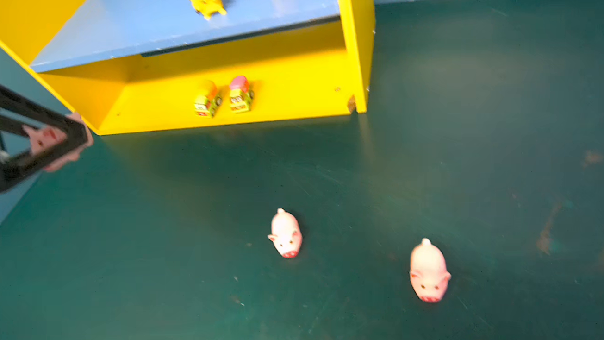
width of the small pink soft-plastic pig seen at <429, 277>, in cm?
3.3 cm

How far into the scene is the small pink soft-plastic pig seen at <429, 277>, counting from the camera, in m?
0.284 m

